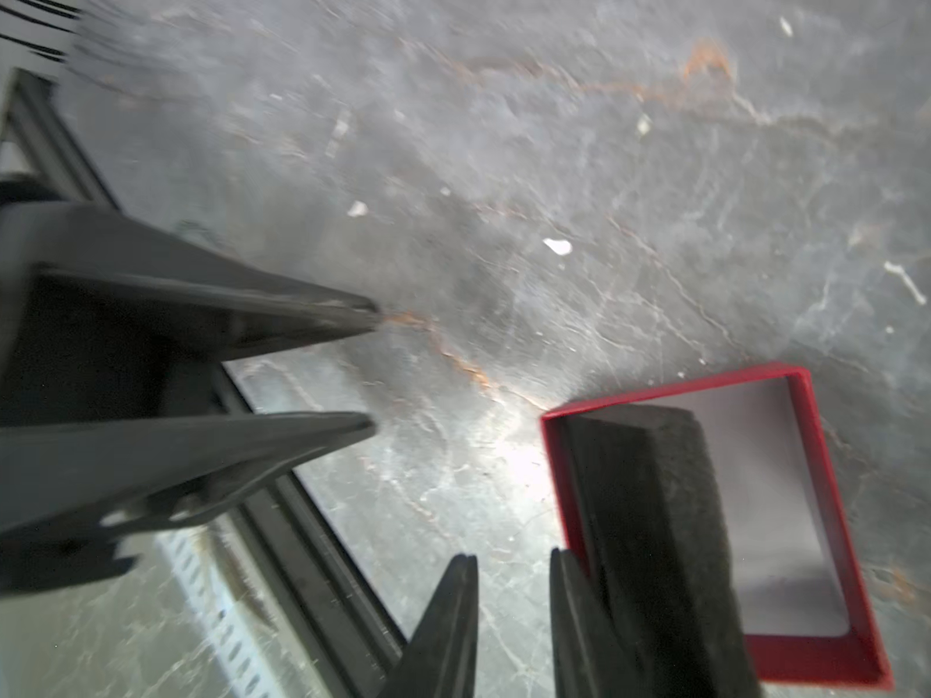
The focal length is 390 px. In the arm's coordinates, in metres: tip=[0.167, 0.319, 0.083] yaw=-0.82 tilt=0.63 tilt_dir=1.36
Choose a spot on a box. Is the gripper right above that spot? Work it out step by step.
Box: at (812, 638)
Where the gripper would land: (564, 508)
Error right in the picture ~ 0.078 m
Error up in the picture ~ -0.038 m
Picture right, in the arm's axes = (cos(yaw), sin(yaw)) = (cos(-0.82), sin(-0.82)) = (0.682, -0.731)
Picture up, in the arm's axes = (-sin(yaw), cos(yaw)) = (0.731, 0.682)
Move = error right * picture right + error up * picture up = 0.078 * (0.682, -0.731) + (-0.038) * (0.731, 0.682) = (0.025, -0.083) m
Goal = tip + move = (0.167, 0.319) + (0.025, -0.083) = (0.192, 0.236) m
Length of the move = sqrt(0.025**2 + (-0.083)**2) = 0.087 m
Lined up (within 0.02 m)? 0.087 >= 0.02, so no
